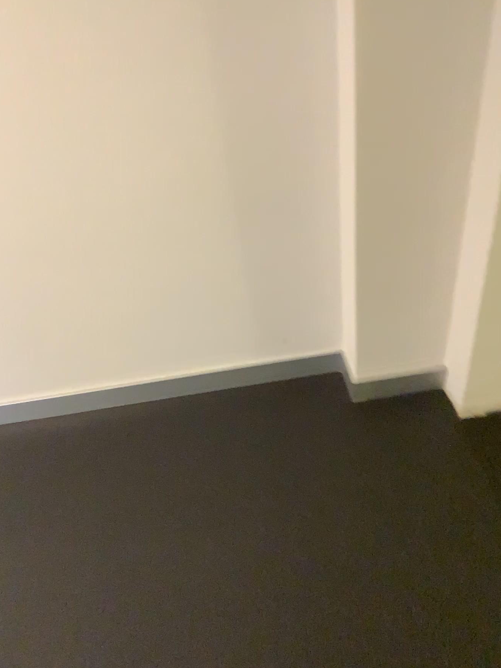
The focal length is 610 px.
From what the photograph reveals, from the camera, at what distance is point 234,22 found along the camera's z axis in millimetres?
1149

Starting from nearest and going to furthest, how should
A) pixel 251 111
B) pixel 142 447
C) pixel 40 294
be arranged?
pixel 251 111
pixel 40 294
pixel 142 447

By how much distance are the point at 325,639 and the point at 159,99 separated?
3.83ft

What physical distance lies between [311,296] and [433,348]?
1.17 ft

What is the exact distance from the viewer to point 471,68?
1129 millimetres

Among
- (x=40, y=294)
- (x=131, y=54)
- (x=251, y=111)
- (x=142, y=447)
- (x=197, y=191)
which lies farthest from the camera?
(x=142, y=447)

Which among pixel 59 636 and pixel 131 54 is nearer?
pixel 131 54

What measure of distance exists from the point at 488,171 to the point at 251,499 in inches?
36.9

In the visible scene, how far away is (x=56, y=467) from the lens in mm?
1676

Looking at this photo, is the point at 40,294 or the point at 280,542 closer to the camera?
the point at 280,542

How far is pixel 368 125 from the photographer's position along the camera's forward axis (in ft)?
3.89

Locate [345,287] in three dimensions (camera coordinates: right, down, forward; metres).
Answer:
(0.25, -0.12, 1.58)

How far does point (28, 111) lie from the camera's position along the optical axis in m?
1.23

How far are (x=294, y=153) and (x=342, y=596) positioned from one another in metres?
0.98

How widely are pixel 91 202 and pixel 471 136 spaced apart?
0.83 meters

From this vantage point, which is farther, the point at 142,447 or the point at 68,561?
the point at 142,447

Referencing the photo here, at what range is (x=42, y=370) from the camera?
1.71 metres

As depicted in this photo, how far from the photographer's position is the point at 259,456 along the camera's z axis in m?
1.62

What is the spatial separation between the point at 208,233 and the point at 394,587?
2.99 feet

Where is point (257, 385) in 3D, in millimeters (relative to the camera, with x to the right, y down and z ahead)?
(19, 152, 1802)

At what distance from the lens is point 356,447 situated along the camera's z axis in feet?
5.28

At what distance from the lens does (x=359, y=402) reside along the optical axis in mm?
1716

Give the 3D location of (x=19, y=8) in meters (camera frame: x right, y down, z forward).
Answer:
(-0.42, -0.59, 1.11)
